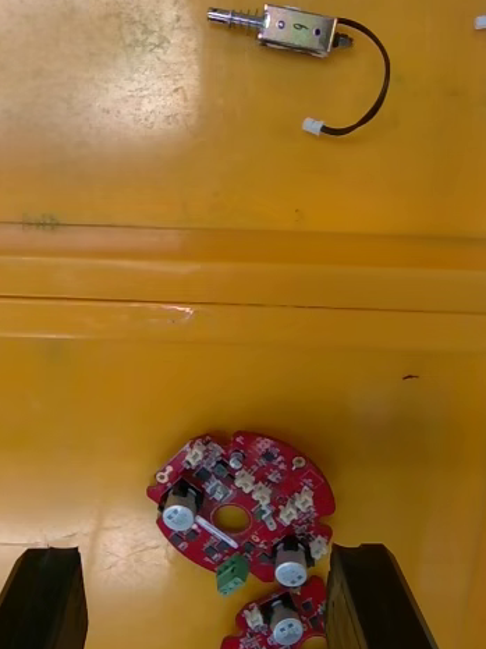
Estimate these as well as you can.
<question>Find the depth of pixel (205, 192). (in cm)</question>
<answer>24.8 centimetres.</answer>
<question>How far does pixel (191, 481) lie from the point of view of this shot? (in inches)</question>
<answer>10.9 inches.</answer>
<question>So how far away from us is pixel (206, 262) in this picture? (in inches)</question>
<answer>7.5 inches.</answer>
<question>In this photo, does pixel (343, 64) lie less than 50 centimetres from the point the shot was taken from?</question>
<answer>Yes.</answer>
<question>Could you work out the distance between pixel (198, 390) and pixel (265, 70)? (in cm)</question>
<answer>15.2 centimetres.</answer>
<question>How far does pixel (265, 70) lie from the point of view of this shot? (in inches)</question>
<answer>9.2 inches.</answer>
